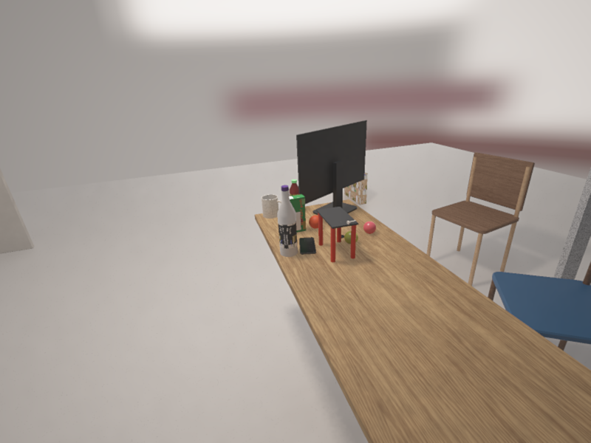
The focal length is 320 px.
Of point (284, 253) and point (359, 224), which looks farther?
point (359, 224)

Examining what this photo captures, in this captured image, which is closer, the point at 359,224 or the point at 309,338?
the point at 359,224

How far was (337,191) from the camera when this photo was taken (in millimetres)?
1704

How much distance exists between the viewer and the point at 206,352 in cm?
184.6

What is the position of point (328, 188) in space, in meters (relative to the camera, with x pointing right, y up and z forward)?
(0.174, 0.174, 1.681)

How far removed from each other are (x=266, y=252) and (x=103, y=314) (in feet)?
4.339

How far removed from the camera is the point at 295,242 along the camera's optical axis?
1.334 metres

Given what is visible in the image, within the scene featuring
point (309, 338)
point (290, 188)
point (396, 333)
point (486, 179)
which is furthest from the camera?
point (486, 179)

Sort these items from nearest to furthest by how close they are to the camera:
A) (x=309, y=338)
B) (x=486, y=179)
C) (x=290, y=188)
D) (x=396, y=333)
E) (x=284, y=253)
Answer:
(x=396, y=333) → (x=284, y=253) → (x=290, y=188) → (x=309, y=338) → (x=486, y=179)

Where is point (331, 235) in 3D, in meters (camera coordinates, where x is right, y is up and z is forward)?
(0.140, -0.056, 1.240)

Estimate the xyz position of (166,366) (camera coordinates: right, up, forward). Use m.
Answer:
(-0.718, -0.809, 1.767)

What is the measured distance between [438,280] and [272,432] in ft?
3.244

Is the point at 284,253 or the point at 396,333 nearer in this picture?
the point at 396,333

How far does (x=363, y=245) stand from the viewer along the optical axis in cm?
140.2

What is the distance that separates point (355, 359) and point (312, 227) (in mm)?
808

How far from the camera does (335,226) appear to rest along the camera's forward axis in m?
1.214

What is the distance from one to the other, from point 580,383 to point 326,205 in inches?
50.57

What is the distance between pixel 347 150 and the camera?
171.4cm

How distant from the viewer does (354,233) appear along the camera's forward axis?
1.256 metres

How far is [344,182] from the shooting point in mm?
1773

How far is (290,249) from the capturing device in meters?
1.328

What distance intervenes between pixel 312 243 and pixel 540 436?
3.118ft

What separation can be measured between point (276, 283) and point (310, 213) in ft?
2.899
